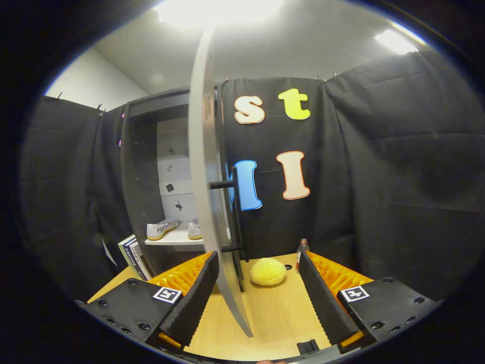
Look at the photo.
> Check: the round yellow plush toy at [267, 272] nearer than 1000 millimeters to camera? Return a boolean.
true
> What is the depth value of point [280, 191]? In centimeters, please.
85.2 centimeters
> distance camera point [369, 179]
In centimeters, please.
68.8 centimeters
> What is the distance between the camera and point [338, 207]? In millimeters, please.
821 millimeters
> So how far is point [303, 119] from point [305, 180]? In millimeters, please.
393 millimeters
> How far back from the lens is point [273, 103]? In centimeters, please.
83.8 centimeters
